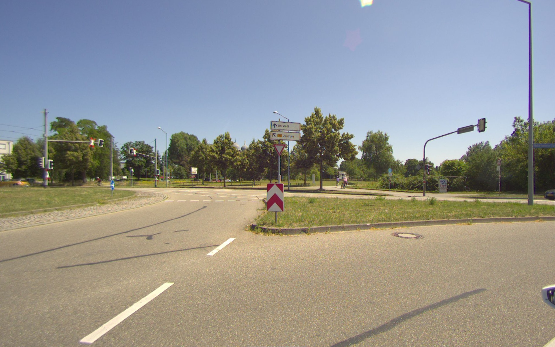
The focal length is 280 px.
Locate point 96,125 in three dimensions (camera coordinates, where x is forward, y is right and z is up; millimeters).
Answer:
(62783, -40354, 10673)

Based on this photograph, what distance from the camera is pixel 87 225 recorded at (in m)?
7.92

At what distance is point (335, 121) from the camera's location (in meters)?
34.9

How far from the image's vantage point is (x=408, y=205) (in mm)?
11925

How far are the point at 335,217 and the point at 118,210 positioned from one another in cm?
831

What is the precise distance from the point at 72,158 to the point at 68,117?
12475 mm

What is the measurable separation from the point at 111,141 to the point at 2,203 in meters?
57.8

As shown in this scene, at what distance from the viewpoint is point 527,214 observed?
10326 mm

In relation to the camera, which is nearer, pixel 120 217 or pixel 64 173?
pixel 120 217

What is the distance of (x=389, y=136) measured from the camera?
60.6m

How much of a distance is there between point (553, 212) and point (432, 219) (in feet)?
18.5

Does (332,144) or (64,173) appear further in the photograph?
(64,173)

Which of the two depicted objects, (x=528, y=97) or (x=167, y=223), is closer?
(x=167, y=223)

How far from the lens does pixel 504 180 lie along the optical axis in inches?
1317

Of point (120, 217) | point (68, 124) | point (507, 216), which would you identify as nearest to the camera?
point (120, 217)

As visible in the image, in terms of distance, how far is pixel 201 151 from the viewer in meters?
59.9

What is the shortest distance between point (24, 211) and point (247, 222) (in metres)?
7.70

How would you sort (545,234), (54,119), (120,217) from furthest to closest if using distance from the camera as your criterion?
1. (54,119)
2. (120,217)
3. (545,234)

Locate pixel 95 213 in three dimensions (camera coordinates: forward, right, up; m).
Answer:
(10.26, -6.64, -1.31)

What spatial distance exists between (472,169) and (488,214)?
92.6 feet

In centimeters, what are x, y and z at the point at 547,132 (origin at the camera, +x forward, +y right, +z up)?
(2861, 2696, 422)

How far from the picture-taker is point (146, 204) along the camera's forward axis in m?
13.8

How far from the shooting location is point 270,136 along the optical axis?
721 inches
